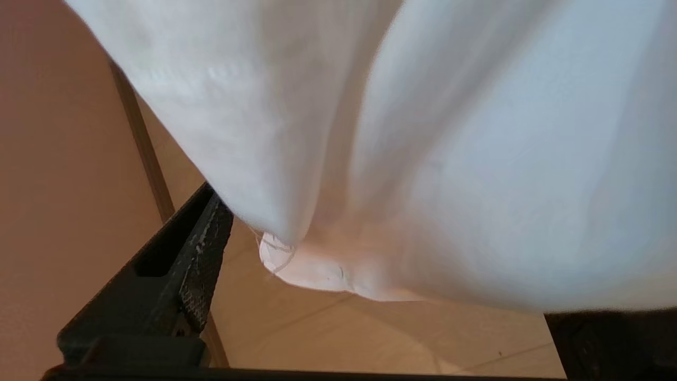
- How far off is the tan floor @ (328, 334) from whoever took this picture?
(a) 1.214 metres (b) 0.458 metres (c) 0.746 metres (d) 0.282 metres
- c
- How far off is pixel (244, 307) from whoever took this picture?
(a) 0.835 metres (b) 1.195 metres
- a
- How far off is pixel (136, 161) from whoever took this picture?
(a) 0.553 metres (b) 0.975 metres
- b
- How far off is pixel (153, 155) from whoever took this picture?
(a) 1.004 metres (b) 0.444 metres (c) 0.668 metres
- a
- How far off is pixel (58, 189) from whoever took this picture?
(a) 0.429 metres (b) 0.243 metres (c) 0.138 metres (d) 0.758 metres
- d
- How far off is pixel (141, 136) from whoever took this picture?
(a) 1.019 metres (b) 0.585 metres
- a
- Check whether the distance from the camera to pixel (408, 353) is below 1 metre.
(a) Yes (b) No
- a
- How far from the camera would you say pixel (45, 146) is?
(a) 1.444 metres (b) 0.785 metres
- b
